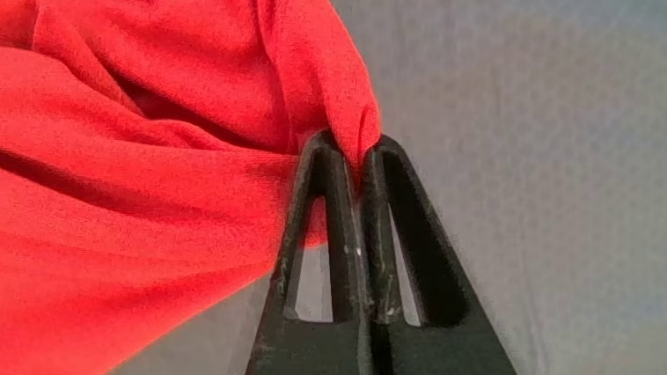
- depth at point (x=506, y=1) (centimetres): 23.6
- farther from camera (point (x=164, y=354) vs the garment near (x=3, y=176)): point (x=164, y=354)
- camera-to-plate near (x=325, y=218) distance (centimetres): Not visible.
